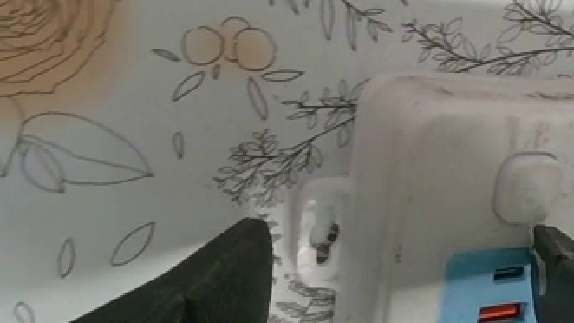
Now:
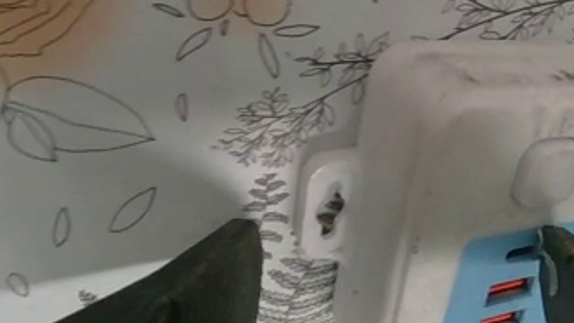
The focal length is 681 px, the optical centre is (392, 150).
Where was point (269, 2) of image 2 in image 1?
[257, 49]
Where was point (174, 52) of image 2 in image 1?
[171, 93]
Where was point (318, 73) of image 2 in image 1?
[304, 116]
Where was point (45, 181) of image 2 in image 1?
[53, 212]
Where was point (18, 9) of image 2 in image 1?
[35, 51]
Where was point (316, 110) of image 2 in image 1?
[304, 151]
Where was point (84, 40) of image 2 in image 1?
[91, 80]
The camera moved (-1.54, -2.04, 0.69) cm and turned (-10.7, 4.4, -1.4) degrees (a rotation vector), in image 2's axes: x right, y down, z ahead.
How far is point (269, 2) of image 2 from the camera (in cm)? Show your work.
Match in image 1: (257, 49)
Lens distortion: small
With the camera's turn undone = (257, 49) rotated by (10.7, -4.4, 1.4) degrees = (198, -94)
Parallax in y = -94 - 2 = -96 px
Pixels from centre = -94 - 150 = -244 px
Depth = (focal length × move down - pixels from centre × move ahead) / parallax = (681 × (-2.04) - (-244) × 0.69) / (-96) = (-1389.24 - (-168.36)) / (-96) = -1220.88 / (-96) = 12.7 cm
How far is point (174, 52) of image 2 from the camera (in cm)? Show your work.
Match in image 1: (171, 93)
Lens distortion: small
With the camera's turn undone = (171, 93) rotated by (10.7, -4.4, 1.4) degrees = (106, -49)
Parallax in y = -49 - 52 = -101 px
Pixels from centre = -49 - 150 = -199 px
Depth = (focal length × move down - pixels from centre × move ahead) / parallax = (681 × (-2.04) - (-199) × 0.69) / (-101) = (-1389.24 - (-137.31)) / (-101) = -1251.93 / (-101) = 12.4 cm
